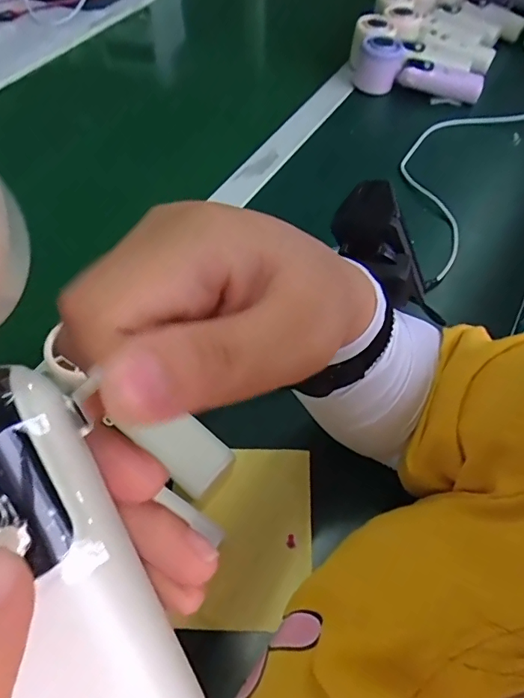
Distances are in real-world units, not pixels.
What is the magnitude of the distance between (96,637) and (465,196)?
74.4cm

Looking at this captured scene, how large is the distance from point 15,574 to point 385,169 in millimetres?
606

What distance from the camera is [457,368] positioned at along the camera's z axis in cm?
28.3

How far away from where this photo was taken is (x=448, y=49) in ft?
2.28

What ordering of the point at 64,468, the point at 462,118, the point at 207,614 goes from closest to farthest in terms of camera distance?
the point at 64,468
the point at 207,614
the point at 462,118

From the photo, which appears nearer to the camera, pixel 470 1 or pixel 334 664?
pixel 334 664

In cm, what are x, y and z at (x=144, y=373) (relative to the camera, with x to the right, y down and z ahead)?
(-2.5, 0.5, 10.6)

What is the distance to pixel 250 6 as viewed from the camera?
1.21m

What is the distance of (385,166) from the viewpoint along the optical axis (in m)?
0.59

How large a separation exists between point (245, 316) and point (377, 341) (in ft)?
0.36

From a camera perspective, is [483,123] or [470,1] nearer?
[483,123]

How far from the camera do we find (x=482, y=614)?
0.634 feet

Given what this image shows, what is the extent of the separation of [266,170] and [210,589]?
1.507ft

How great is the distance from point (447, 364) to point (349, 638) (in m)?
0.15

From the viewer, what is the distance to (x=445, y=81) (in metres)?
0.64

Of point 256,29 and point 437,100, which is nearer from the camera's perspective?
point 437,100

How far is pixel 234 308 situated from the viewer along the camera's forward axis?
5.14 inches

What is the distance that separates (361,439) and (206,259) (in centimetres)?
21.7

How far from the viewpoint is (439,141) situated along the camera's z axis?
2.064 ft

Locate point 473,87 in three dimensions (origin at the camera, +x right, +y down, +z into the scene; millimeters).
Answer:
(274, -340, 639)

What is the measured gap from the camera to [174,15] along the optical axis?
109.6cm

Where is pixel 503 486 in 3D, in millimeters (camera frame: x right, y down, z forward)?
(112, 64, 230)

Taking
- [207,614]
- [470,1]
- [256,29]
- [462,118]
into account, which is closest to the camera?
[207,614]
